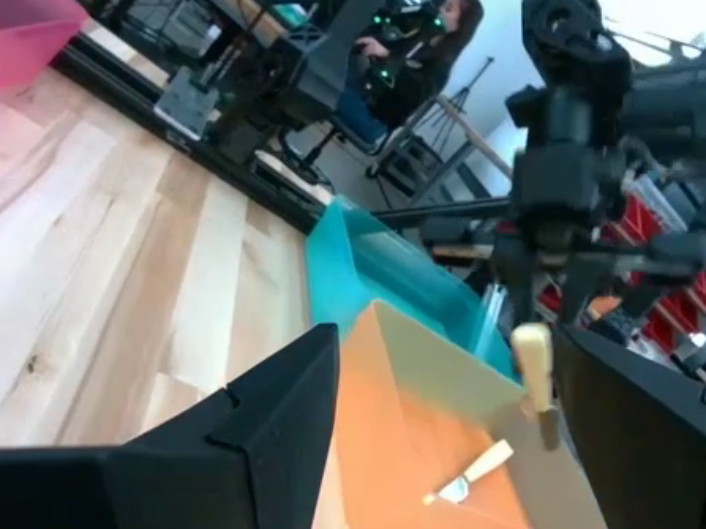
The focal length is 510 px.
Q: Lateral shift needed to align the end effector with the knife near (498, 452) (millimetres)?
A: 85 millimetres to the right
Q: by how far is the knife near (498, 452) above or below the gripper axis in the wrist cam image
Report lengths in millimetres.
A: 297 millimetres down
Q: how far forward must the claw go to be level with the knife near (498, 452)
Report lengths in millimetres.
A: 311 millimetres
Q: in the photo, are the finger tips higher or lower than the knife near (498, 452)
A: higher
